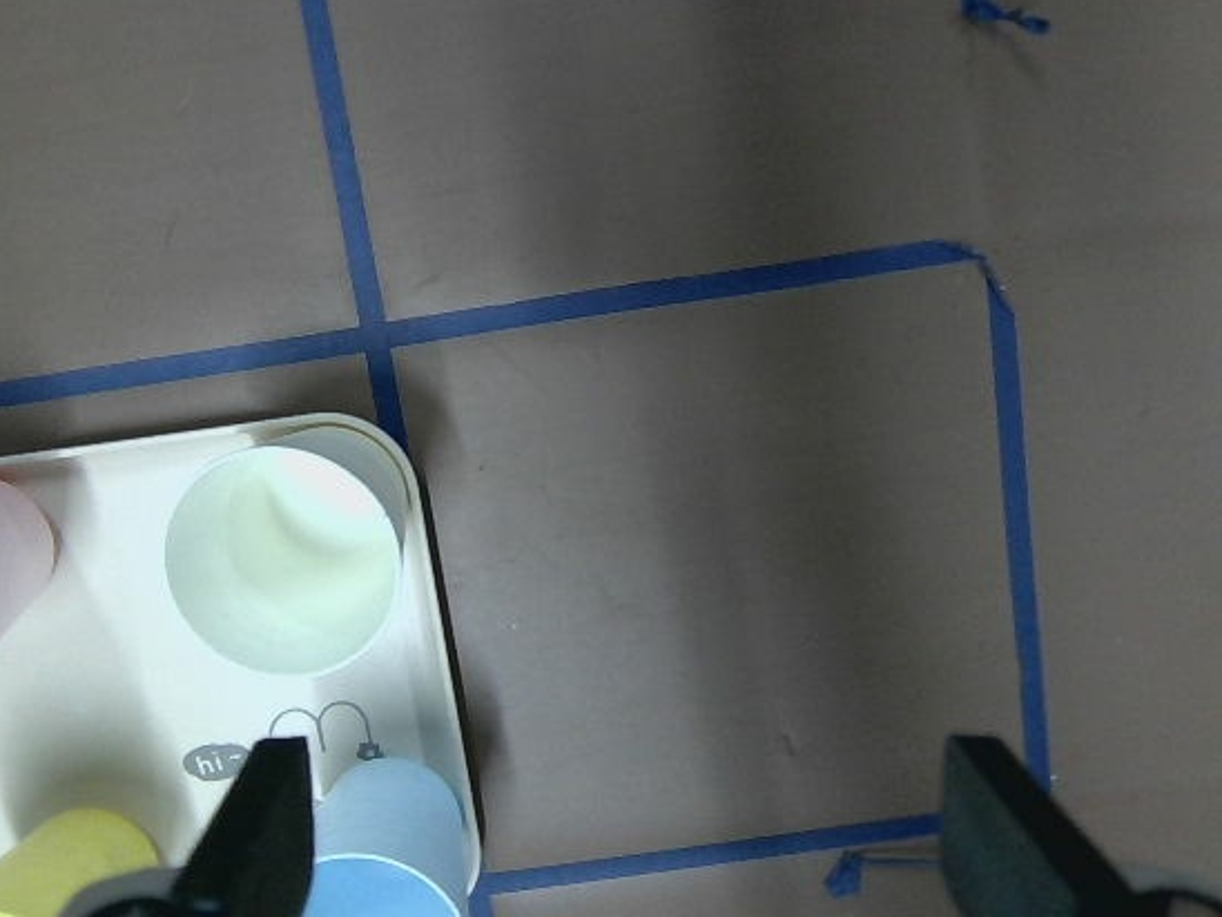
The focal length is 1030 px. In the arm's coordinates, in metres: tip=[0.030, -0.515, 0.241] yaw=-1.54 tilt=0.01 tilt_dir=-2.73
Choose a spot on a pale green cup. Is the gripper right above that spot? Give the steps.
Pale green cup: at (279, 556)
Spot straight below the gripper: (590, 453)
Offset right in the image ≈ -0.121 m
Offset up in the image ≈ -0.037 m
Image right, in the arm's axes = (cos(yaw), sin(yaw)) = (cos(-1.54), sin(-1.54)) = (0.031, -1.000)
Image up, in the arm's axes = (-sin(yaw), cos(yaw)) = (1.000, 0.031)
Move = offset right × image right + offset up × image up = -0.121 × (0.031, -1.000) + (-0.037) × (1.000, 0.031) = (-0.041, 0.120) m
Target = tip + move = (0.030, -0.515) + (-0.041, 0.120) = (-0.011, -0.395) m
Length of the move = √((-0.041)² + 0.120²) = 0.127 m
Lined up (within 0.02 m)? 0.127 ≥ 0.02, so no
